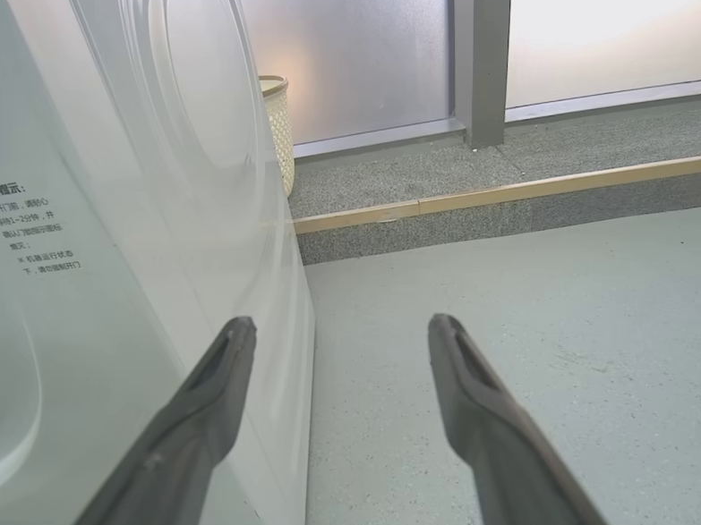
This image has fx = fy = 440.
Q1. Locate the wood-coloured strip and estimate the distance from the camera (metres).
A1. (621, 178), 0.926 m

Q2. Less than 2 m between the lens and the grey post? Answer yes or no.
A2. Yes.

